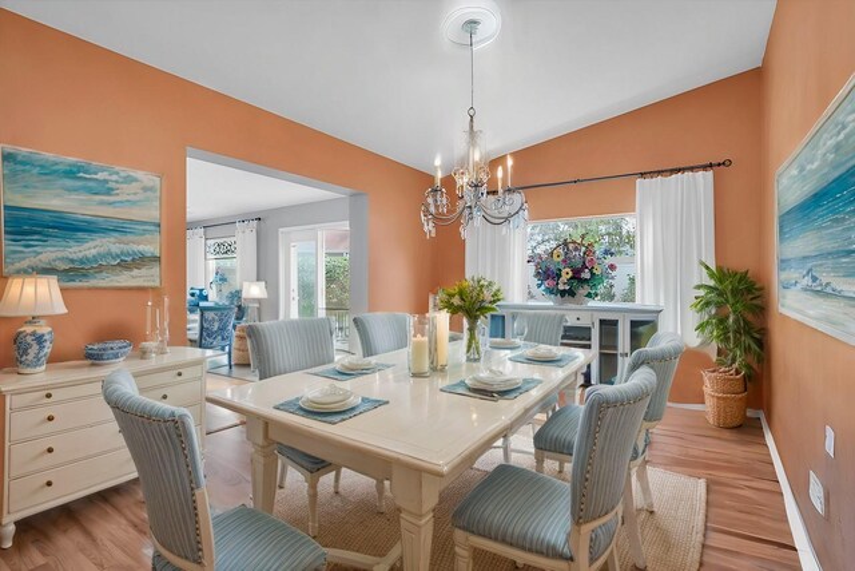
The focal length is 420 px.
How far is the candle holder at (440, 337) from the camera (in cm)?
199.7
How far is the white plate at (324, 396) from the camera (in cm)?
145.8
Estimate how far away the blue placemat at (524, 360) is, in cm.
225.2
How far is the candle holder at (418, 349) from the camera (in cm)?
192.0
